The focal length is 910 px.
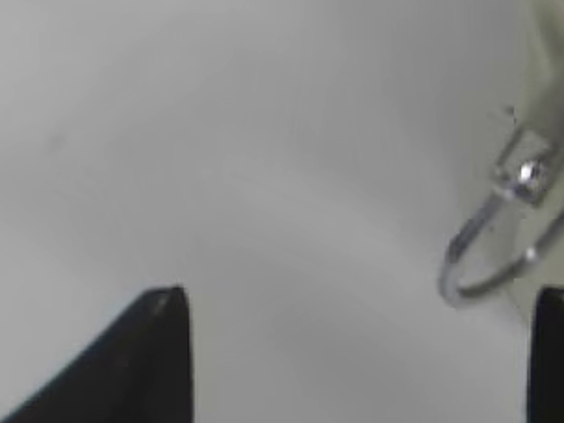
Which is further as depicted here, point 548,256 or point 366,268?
point 366,268

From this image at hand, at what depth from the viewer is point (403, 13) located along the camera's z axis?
310 mm

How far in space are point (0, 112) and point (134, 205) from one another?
0.07 meters

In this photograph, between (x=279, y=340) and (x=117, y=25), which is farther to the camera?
(x=117, y=25)

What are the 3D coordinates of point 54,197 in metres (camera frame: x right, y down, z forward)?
(-0.077, -0.005, 0.319)

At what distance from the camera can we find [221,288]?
28.9 centimetres

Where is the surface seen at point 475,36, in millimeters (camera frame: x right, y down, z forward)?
(66, -59, 301)

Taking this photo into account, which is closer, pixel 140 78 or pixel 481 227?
pixel 481 227

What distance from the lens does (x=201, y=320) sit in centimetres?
28.6

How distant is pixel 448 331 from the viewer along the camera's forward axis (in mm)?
265

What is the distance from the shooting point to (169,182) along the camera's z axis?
0.31m

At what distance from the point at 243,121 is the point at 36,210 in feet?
0.25

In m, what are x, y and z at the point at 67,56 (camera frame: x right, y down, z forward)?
(-0.081, -0.059, 0.346)

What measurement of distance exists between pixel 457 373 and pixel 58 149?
160 millimetres

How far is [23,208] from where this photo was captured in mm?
320

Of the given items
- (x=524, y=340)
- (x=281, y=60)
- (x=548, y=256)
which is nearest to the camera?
(x=548, y=256)

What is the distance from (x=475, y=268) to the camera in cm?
27.0

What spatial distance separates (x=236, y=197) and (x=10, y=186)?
8.3 cm

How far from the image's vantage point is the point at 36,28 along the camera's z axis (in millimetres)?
355

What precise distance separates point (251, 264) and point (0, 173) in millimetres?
102

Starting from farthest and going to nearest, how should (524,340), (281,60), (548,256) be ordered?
(281,60) → (524,340) → (548,256)

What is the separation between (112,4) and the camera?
35.2 cm

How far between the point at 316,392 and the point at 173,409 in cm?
15.8
